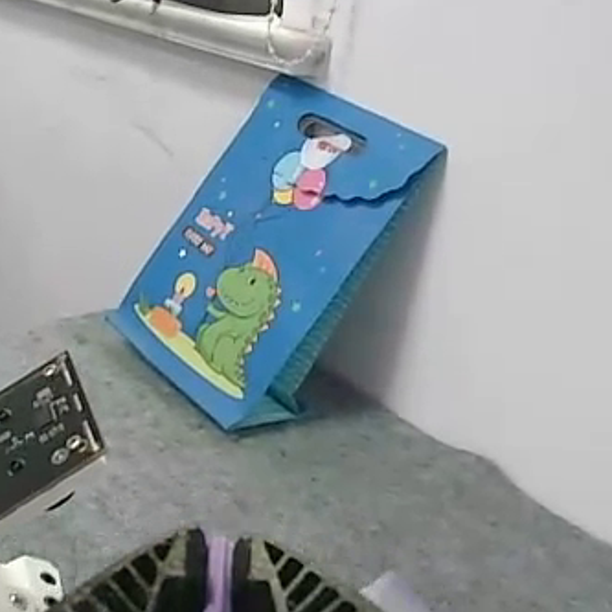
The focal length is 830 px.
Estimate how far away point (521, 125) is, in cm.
59.4
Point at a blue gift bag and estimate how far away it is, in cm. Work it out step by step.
Position in the image: (276, 260)
Endpoints: (186, 395), (353, 105)
Size in the image = √((353 - 186)² + (395 - 105)²) = 335 px
Actual size ≈ 28.9 cm
Depth = focal length × actual size / size in the image = 830 × 28.9 / 335 = 71.6 cm
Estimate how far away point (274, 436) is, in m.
0.642
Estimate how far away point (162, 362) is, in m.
0.700
